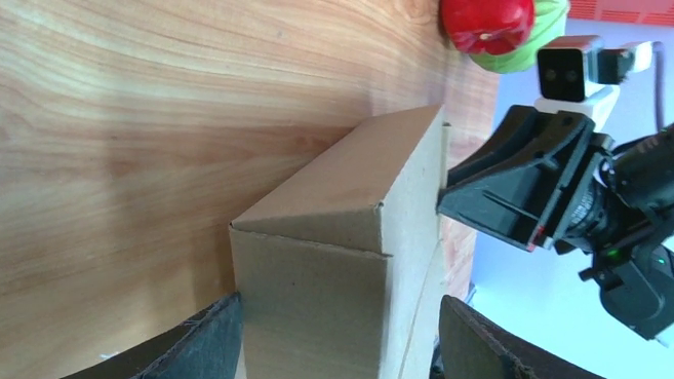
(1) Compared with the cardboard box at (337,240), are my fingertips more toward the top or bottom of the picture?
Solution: bottom
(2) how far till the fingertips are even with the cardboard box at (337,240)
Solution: approx. 0.7 cm
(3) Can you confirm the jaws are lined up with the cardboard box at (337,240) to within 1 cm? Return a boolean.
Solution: false
